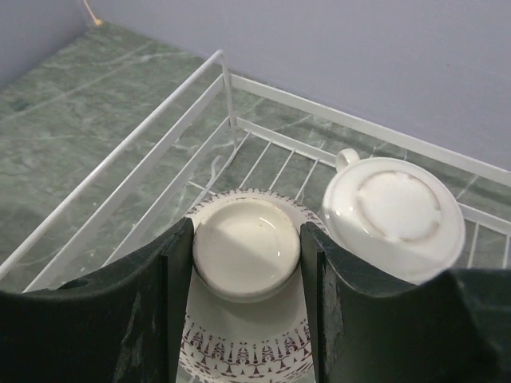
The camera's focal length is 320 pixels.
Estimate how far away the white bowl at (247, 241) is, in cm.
14.5
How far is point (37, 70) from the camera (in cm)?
47.5
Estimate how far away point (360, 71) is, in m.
0.36
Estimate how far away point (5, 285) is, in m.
0.31
